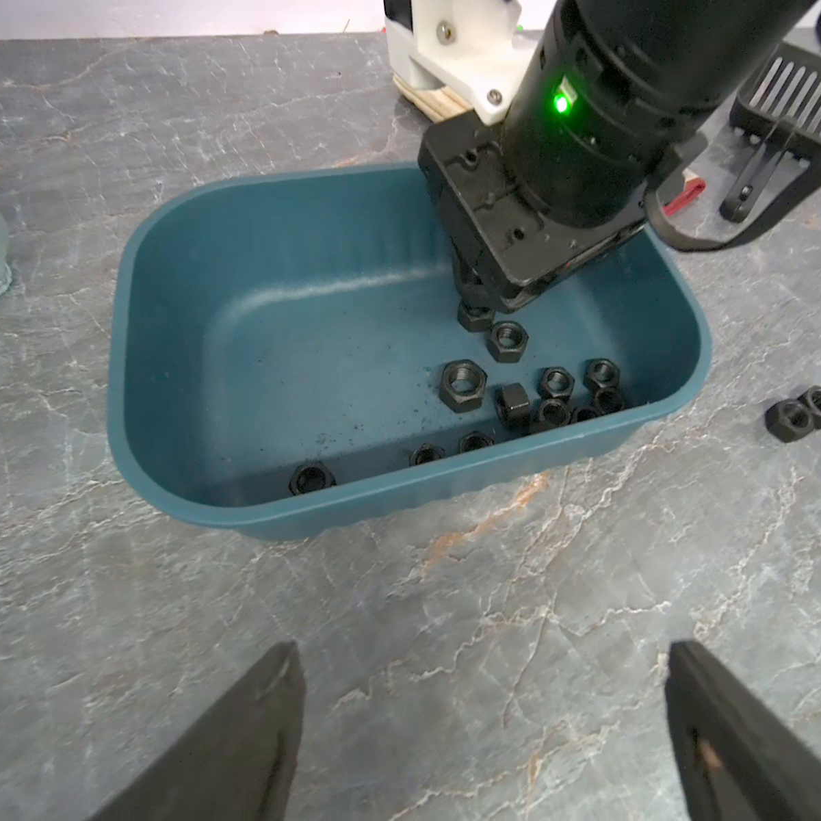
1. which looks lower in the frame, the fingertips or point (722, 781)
point (722, 781)
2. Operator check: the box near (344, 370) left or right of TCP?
left
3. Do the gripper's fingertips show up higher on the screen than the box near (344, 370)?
no
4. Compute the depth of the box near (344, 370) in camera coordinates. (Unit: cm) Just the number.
25.2
